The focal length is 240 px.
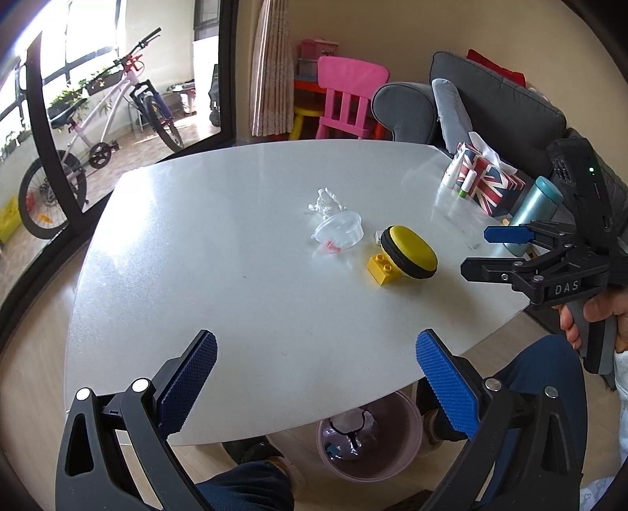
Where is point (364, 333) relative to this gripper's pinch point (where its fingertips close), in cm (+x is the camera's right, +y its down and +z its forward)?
(4.9, 3.4, 10.9)

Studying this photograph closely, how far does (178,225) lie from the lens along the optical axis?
309 mm

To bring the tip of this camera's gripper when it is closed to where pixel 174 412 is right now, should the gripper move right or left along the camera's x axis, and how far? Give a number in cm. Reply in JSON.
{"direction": "left", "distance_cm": 5.1}

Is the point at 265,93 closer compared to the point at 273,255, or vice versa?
the point at 273,255

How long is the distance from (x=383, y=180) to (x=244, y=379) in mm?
413

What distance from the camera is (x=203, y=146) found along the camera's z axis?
4.046 feet

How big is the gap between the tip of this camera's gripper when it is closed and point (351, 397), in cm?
11.3

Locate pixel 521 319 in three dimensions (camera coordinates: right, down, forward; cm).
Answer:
(93.6, 24.2, 79.2)

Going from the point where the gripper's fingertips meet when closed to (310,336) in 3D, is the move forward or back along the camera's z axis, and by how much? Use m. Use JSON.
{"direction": "forward", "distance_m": 0.102}

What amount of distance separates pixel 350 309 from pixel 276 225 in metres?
0.154

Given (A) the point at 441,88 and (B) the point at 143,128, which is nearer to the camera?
(A) the point at 441,88

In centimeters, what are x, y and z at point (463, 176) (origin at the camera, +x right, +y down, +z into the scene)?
(33.8, -20.8, 45.7)

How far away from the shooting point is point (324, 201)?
322 mm

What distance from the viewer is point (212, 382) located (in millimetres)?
191

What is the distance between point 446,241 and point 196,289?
0.365m

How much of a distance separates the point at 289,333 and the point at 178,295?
13.6 centimetres

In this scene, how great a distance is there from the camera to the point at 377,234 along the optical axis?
323 mm

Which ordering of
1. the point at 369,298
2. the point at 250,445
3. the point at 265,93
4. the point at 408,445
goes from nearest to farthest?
the point at 369,298 < the point at 408,445 < the point at 250,445 < the point at 265,93

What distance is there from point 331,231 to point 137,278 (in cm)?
25.4

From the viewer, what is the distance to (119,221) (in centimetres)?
30.5

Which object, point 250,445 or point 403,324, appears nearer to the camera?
point 403,324

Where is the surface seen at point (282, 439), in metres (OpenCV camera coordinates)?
(-0.089, 0.442, 0.499)

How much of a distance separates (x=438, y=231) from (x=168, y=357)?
0.412 m

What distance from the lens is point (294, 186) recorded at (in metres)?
0.389

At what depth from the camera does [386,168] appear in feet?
1.561

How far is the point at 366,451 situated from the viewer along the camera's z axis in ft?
1.566

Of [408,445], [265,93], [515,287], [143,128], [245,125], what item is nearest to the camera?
[515,287]
